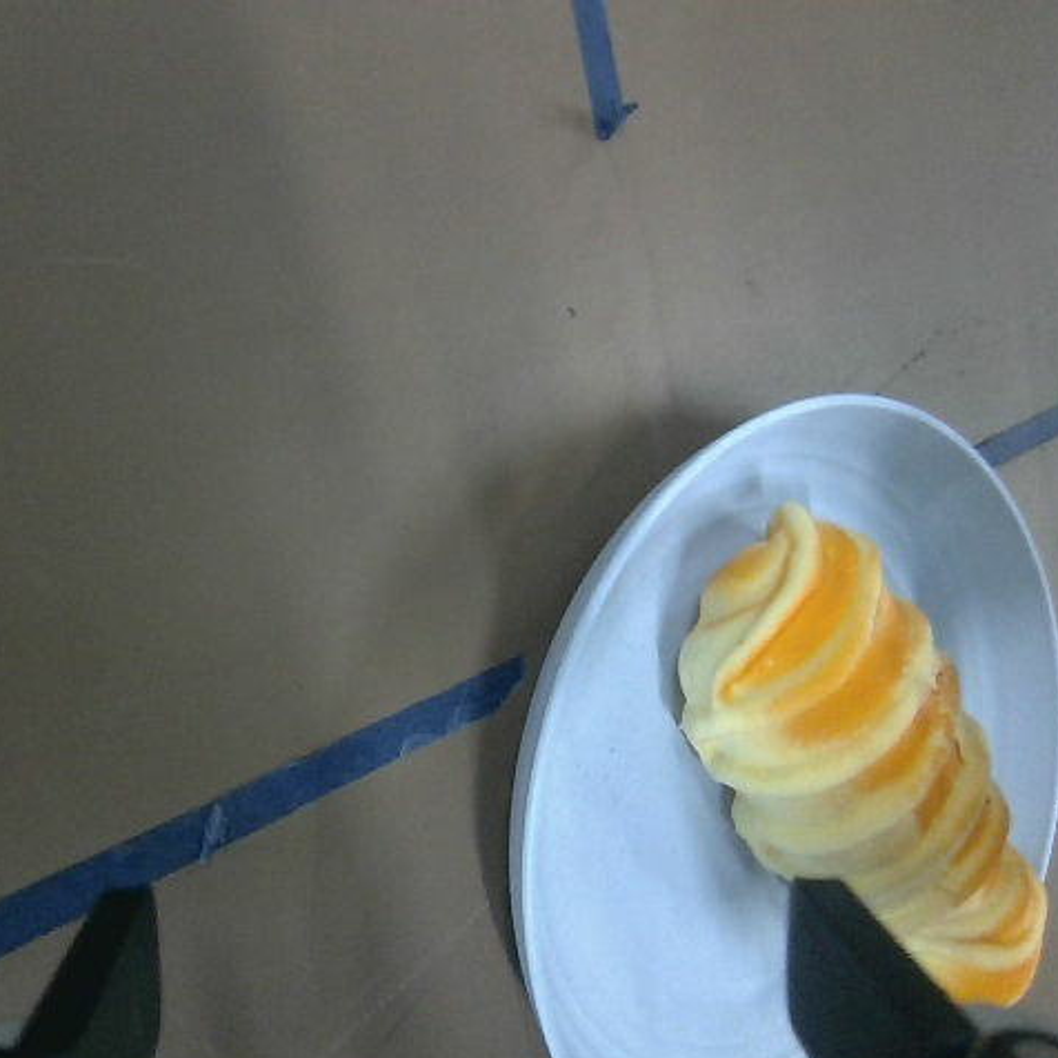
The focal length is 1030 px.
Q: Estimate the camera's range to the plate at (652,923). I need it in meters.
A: Approximately 0.257 m.
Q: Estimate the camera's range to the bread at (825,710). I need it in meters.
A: Approximately 0.225 m.
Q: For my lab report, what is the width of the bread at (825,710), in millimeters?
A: Looks like 63 mm.
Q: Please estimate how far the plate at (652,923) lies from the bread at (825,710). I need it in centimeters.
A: 7.3 cm
